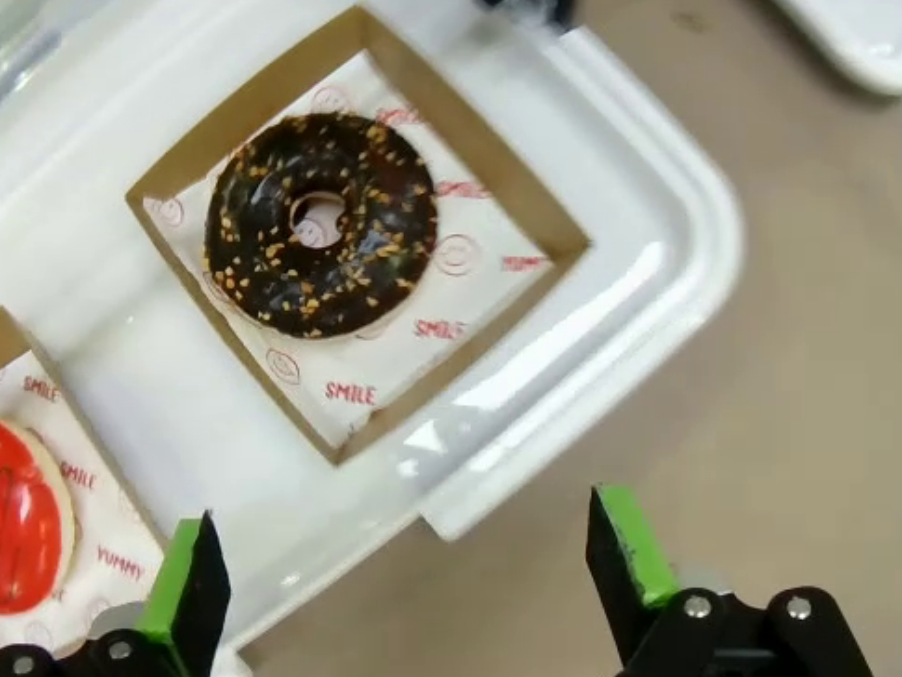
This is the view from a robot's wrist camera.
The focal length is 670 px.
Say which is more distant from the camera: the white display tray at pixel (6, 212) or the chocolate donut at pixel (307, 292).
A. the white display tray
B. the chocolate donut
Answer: A
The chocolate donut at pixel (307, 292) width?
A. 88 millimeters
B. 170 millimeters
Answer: A
